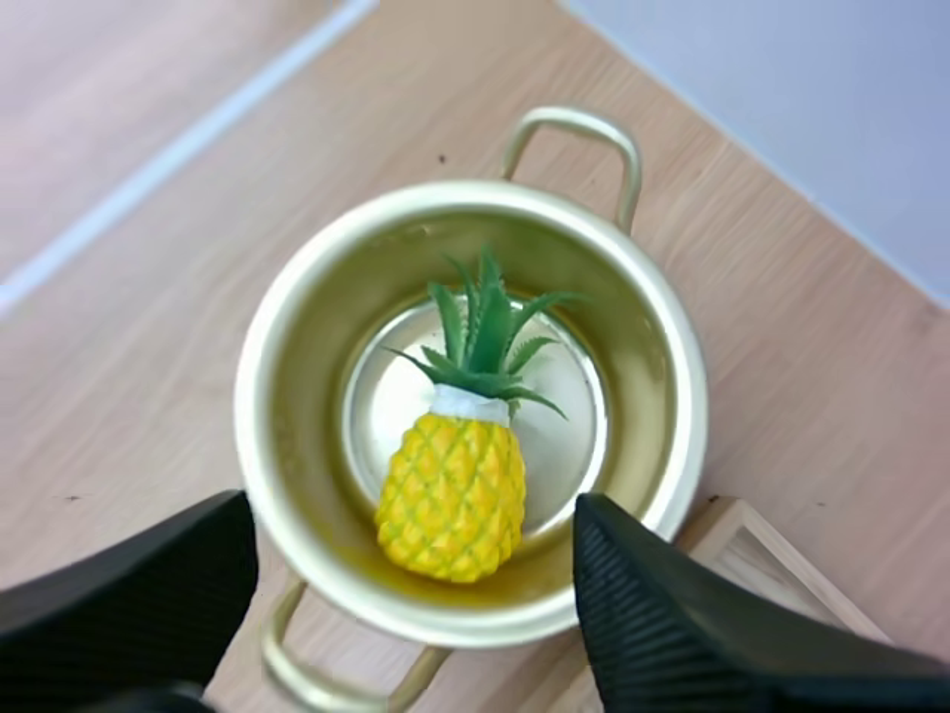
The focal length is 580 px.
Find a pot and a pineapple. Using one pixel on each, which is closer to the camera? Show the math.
Pot: pixel (328, 401), depth: about 25.3 cm
Pineapple: pixel (450, 516), depth: about 20.4 cm
Depths: 20.4 < 25.3
Answer: pineapple
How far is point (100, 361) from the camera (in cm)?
27.9
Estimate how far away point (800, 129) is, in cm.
26.5
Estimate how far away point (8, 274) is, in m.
0.29
